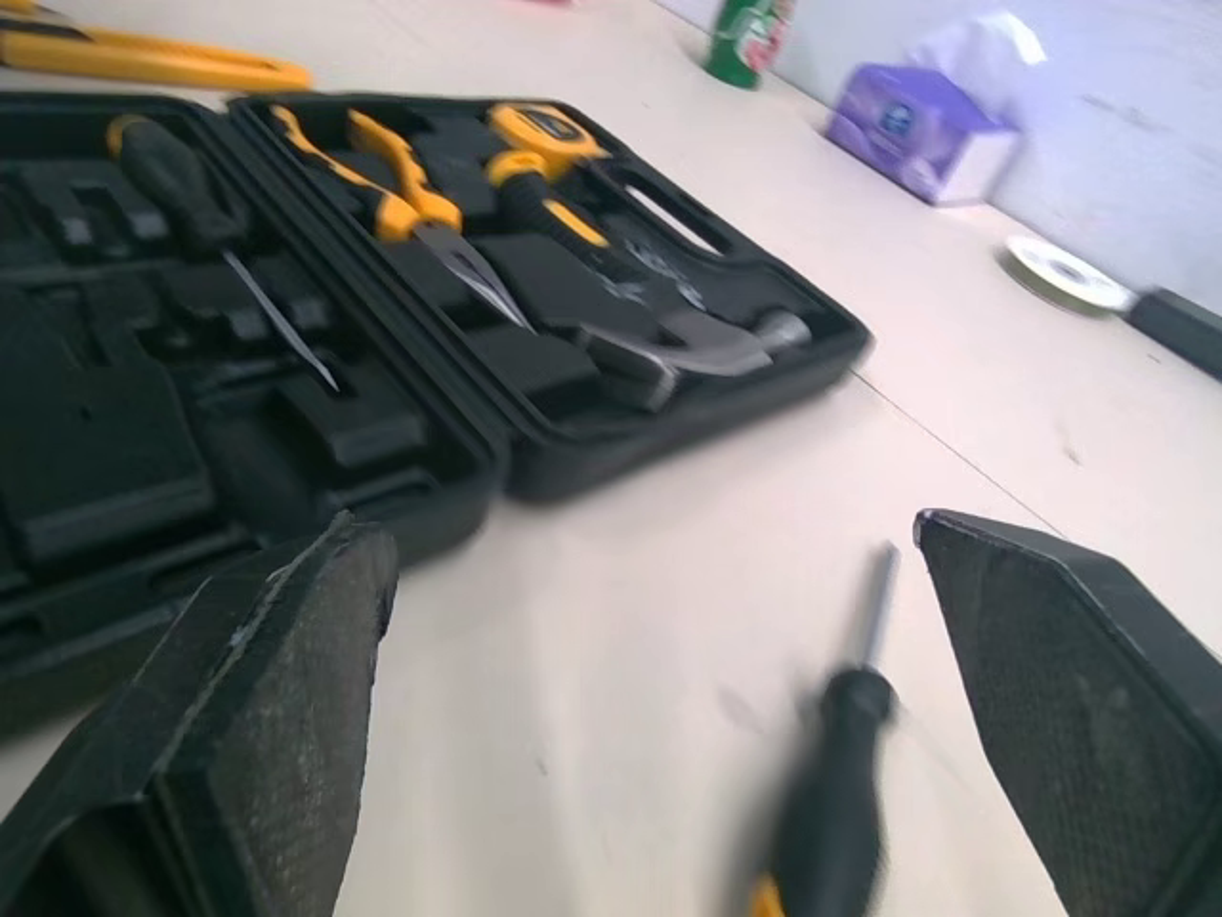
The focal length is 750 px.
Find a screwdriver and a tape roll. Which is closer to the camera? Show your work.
Screwdriver: pixel (163, 167), depth ≈ 25.8 cm
Tape roll: pixel (1045, 268), depth ≈ 53.1 cm
Depths: 25.8 < 53.1
Answer: screwdriver
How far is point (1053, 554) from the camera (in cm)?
7.3
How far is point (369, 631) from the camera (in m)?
0.089
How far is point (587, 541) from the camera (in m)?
0.222
